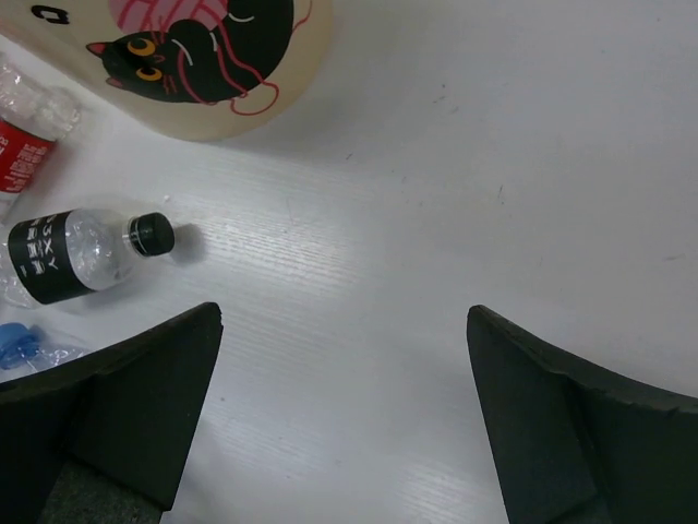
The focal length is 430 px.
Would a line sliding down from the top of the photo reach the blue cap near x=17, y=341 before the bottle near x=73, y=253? no
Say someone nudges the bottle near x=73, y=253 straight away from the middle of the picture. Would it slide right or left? left
